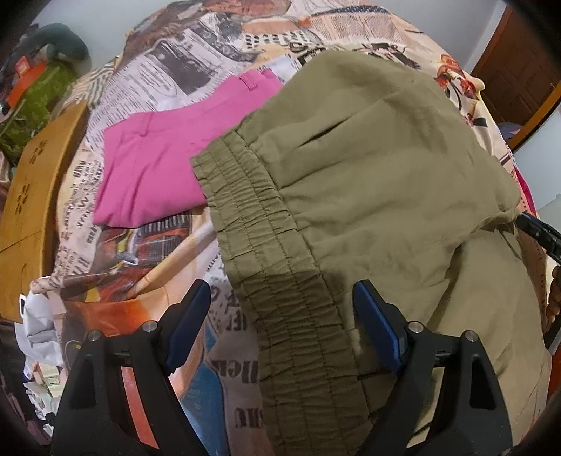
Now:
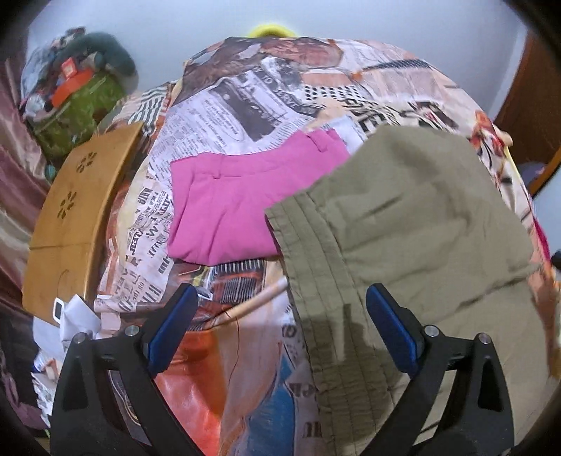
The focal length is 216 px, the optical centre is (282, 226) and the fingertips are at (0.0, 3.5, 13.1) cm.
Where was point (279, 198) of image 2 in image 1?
[205, 143]
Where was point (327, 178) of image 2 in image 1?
[258, 110]
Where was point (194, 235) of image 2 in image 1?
[117, 197]
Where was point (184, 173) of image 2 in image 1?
[115, 138]
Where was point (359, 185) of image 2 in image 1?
[296, 112]
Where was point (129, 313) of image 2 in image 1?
[60, 289]
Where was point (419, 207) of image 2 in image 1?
[374, 128]
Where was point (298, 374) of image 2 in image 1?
[220, 348]
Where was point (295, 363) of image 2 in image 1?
[219, 334]
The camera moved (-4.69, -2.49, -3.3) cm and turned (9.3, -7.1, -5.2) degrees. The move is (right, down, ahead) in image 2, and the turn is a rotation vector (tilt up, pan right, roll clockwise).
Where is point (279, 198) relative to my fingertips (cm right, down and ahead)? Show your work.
Same point in image 1: (205, 143)
Lens distortion: too large to triangulate
Depth: about 25.9 cm
Right of the camera = (x - centre x) * depth / focal length = (279 - 282) * 25.9 / 216 = -0.4 cm
Down from the camera = (y - centre y) * depth / focal length = (198 - 226) * 25.9 / 216 = -3.4 cm
Offset = (right, down, depth) - fingertips = (-0.4, -3.4, 25.9) - (0.0, 3.5, 13.1) = (-0.4, -6.9, 12.8) cm
Would closing now pinch that exact spot? no
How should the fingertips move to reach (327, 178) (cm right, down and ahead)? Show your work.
Same point in image 1: (258, 110)
Lens distortion: too large to triangulate
Depth: about 22.2 cm
Right of the camera: about 4.8 cm
Down from the camera: about -5.1 cm
Offset = (right, down, depth) - fingertips = (4.8, -5.1, 22.2) - (0.0, 3.5, 13.1) = (4.8, -8.6, 9.1) cm
Would closing now pinch that exact spot? no
